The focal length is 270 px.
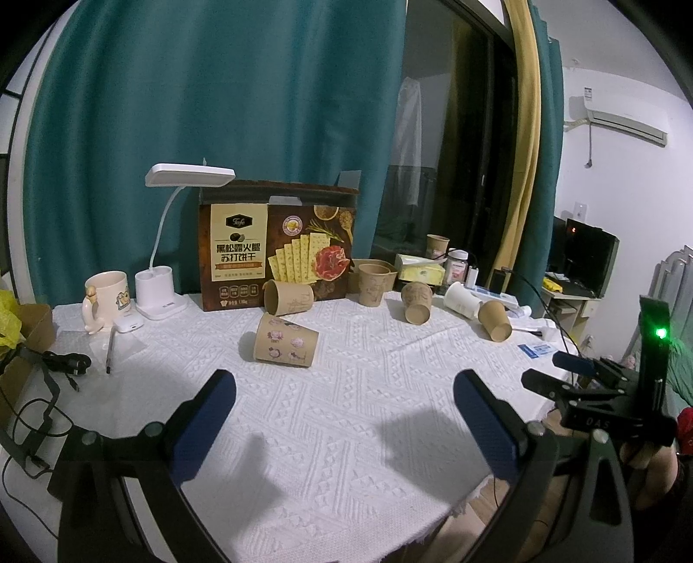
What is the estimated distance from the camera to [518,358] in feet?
1.476

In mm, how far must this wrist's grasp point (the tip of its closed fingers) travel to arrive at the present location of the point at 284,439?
190

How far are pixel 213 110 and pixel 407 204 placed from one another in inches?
49.62

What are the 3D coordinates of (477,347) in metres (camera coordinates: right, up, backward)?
(0.270, -0.105, -0.482)

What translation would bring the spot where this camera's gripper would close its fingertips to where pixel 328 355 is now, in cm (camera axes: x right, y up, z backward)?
(-2.3, -6.2, -29.0)

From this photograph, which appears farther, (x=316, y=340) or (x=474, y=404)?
(x=316, y=340)

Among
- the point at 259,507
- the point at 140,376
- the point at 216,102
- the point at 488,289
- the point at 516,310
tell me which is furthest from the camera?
the point at 488,289

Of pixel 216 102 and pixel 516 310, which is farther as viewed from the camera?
pixel 516 310

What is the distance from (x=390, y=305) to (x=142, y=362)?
528mm

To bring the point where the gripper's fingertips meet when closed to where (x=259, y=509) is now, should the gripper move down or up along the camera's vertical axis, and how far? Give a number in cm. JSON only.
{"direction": "down", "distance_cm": 15.8}

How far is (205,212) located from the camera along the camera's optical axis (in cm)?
41.9

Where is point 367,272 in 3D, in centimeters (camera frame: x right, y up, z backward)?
(5.1, 5.0, -57.7)

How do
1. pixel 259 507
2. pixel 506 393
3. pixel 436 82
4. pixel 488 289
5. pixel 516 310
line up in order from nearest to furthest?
pixel 259 507, pixel 506 393, pixel 516 310, pixel 488 289, pixel 436 82

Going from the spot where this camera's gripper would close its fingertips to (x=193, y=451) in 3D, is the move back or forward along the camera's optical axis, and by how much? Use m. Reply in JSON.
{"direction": "back", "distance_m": 0.062}

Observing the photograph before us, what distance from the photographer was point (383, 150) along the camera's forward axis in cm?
59.2

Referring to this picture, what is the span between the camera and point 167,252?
1.654 ft

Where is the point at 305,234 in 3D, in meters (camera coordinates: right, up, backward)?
(-0.077, 0.123, -0.528)

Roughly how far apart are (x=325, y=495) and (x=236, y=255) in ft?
1.399

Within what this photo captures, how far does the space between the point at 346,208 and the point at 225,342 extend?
14.27 inches

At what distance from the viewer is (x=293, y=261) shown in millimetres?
539

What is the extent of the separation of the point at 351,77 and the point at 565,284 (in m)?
1.538

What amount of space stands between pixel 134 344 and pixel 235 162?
1.378 feet

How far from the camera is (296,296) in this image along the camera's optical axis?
1.666 feet

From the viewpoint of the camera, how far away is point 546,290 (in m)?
1.030

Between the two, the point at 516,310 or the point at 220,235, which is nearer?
the point at 220,235

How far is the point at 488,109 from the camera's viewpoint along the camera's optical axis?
3.115 feet

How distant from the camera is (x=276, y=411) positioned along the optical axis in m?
0.297
